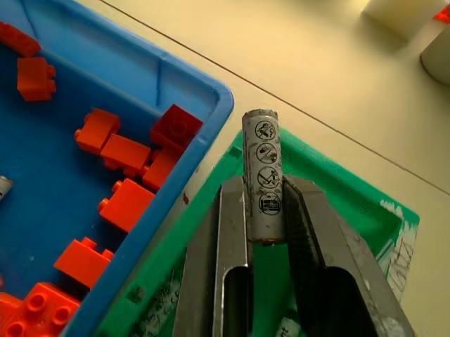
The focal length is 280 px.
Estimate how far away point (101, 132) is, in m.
0.199
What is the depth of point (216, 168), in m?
0.158
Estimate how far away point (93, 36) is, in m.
0.192
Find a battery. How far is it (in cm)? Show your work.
Location: (263, 175)
Endpoints: (244, 177), (282, 176)
Span in pixels = √((282 - 244)² + (177 - 176)²) = 38 px
Physical span ≈ 1.3 cm
Distance = focal length · physical span / span in pixels = 280 · 1.3 / 38 = 9.6 cm
